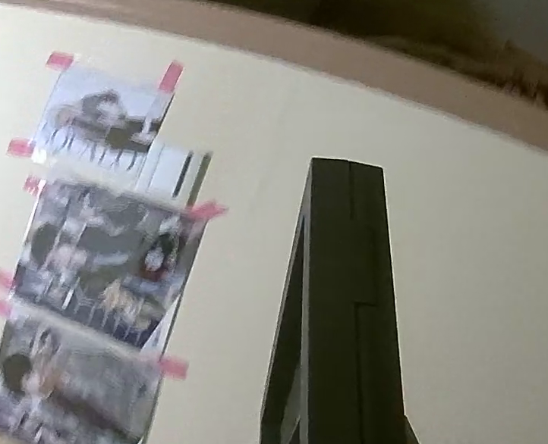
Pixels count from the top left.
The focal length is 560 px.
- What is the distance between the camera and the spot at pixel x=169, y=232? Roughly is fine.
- The spot at pixel x=169, y=232 sits about 31 in away.
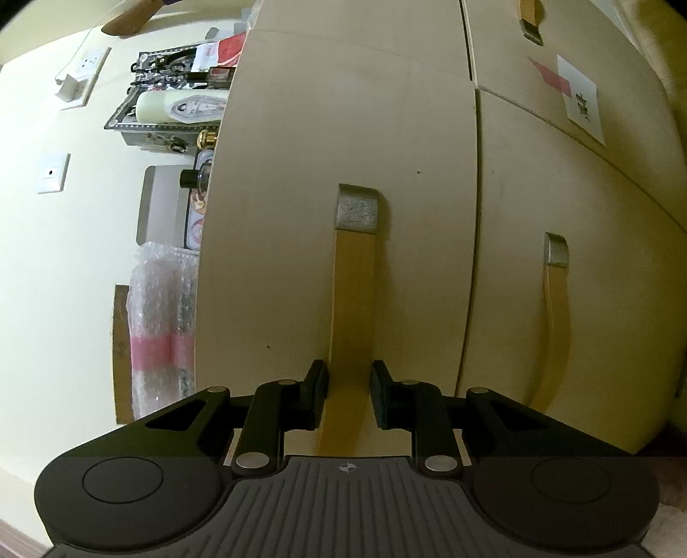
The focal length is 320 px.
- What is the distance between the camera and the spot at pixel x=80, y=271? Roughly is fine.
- The spot at pixel x=80, y=271 sits about 18 in away.
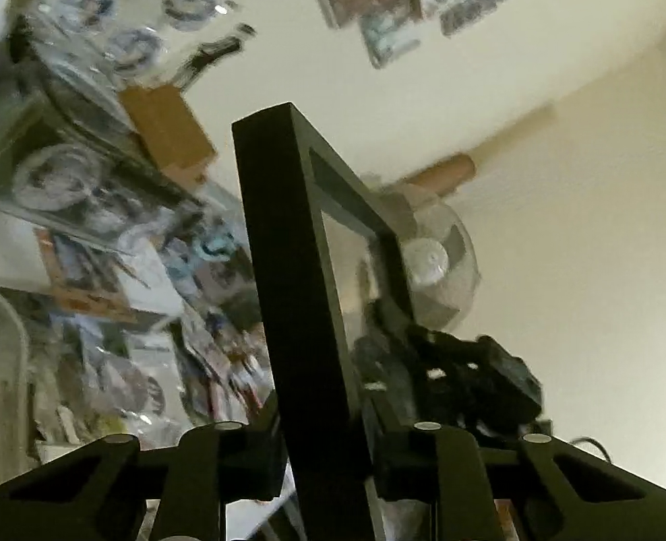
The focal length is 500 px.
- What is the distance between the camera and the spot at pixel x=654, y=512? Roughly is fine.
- The spot at pixel x=654, y=512 sits about 2 in away.
